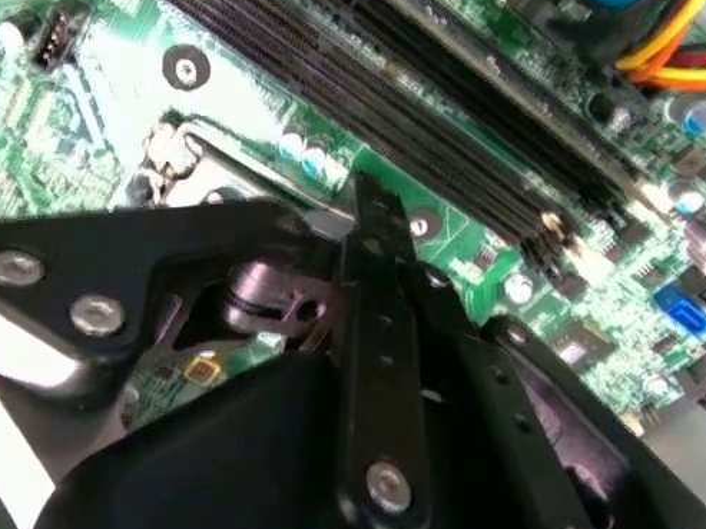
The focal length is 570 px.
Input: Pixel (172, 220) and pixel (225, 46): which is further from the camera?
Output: Pixel (225, 46).
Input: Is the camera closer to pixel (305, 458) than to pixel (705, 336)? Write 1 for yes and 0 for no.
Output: 1
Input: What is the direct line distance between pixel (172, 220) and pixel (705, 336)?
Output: 6.9 in.
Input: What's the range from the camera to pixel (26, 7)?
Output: 5.0 in.
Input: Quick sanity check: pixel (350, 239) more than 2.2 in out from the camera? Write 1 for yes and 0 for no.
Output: 1
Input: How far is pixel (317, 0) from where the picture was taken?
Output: 4.9 in.
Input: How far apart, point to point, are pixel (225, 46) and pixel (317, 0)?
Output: 0.9 in.
